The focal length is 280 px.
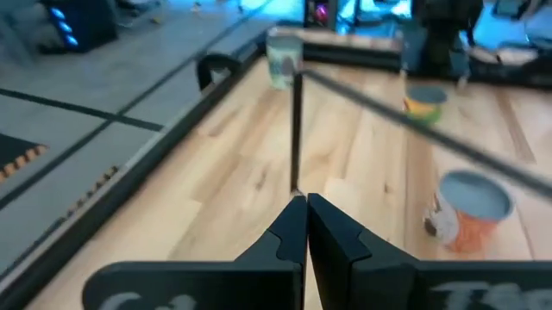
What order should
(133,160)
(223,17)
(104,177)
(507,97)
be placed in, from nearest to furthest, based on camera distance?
(133,160)
(507,97)
(104,177)
(223,17)

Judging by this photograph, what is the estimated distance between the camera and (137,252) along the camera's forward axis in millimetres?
296

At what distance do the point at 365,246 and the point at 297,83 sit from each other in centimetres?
16.4

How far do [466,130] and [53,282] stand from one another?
0.56 m

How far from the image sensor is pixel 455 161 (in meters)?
0.38

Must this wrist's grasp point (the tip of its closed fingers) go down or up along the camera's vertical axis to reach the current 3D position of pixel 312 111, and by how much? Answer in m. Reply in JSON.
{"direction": "up", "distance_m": 0.098}

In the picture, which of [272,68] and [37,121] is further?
[37,121]

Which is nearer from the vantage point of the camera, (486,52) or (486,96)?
(486,96)

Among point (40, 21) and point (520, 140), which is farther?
point (40, 21)

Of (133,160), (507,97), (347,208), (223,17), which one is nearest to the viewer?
(347,208)

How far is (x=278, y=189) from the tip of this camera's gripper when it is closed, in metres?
0.25

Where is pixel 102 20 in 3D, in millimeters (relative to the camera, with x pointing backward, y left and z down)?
(-2753, 1760, -1372)

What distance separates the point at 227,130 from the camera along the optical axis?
447 millimetres

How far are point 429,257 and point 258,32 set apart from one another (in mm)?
3091

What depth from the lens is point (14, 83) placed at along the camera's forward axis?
2.28 meters

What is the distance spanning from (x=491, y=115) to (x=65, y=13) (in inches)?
126.70

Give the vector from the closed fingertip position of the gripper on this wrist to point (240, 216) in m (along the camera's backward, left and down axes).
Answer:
(-0.217, 0.055, 0.050)

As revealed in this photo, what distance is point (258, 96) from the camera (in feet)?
1.70

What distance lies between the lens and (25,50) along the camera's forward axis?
96.81 inches

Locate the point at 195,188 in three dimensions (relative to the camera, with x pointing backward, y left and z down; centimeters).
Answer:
(-36.0, 10.7, 3.9)

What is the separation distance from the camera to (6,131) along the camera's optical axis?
1814 mm

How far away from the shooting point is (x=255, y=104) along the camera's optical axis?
1.633 feet

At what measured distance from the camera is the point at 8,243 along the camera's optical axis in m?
1.21

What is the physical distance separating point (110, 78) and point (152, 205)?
8.047ft

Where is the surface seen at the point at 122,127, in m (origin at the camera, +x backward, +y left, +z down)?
(-1.813, 1.024, -0.195)

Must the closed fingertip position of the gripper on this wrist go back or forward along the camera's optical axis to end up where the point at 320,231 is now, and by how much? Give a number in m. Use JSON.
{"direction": "back", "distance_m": 0.028}

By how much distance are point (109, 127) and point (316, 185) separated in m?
1.87
